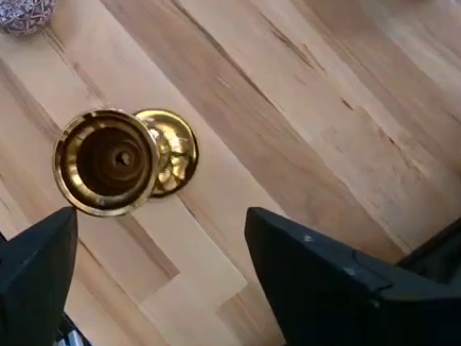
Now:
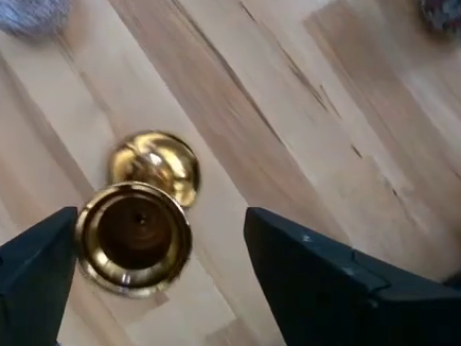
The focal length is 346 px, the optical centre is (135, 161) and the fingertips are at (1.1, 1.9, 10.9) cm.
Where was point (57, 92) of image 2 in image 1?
[52, 83]
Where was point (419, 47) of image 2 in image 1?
out of view
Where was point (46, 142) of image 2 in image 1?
[47, 133]
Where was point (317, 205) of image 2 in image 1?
[315, 161]
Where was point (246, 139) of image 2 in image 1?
[237, 105]
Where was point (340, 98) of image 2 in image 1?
[324, 54]
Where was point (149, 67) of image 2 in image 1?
[138, 49]
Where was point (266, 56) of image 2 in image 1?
[248, 24]
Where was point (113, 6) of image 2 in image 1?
out of view
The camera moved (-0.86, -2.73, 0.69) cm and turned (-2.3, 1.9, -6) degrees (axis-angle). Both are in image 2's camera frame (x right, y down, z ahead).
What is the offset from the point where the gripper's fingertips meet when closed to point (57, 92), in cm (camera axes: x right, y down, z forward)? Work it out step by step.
In image 1: (52, 83)
Lens distortion: small
Corrected for the turn = (52, 83) rotated by (2.3, -1.9, 6) degrees = (48, 59)
Shift in y = 59 - 92 = -33 px
Pixels from centre = 59 - 161 = -102 px
Depth = (focal length × move down - pixels from centre × move ahead) / shift = (346 × (-2.73) - (-102) × 0.69) / (-33) = (-944.58 - (-70.38)) / (-33) = -874.2 / (-33) = 26.5 cm
Right of the camera = (x - centre x) × depth / focal length = (57 - 135) × 26.5 / 346 = -6.0 cm
Down from the camera = (y - centre y) × depth / focal length = (92 - 161) × 26.5 / 346 = -5.3 cm
From the fingertips = (right, down, depth) - fingertips = (-6.0, -5.3, 26.5) - (1.1, 1.9, 10.9) = (-7.1, -7.2, 15.6) cm
Between the fingers? no
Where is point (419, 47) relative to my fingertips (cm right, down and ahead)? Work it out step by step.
In image 1: out of view, so can't triangulate
Estimated depth ≈ 22.8 cm
Right of the camera ≈ 18.9 cm
Down from the camera ≈ -7.6 cm
From the fingertips = (right, down, depth) - fingertips = (18.9, -7.6, 22.8) - (1.1, 1.9, 10.9) = (17.8, -9.5, 11.9) cm
Between the fingers? no
